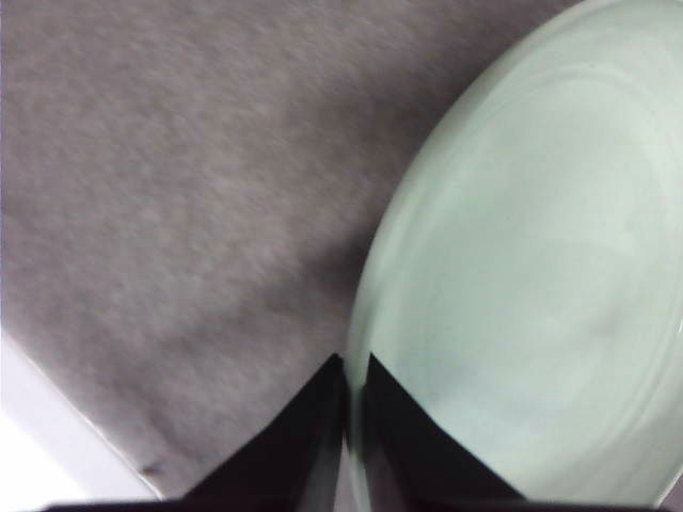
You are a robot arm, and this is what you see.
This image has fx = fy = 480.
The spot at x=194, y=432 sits 7.1 in from the camera.
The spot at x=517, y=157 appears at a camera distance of 5.3 in.
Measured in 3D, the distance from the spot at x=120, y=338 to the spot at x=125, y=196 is 1.9 in.
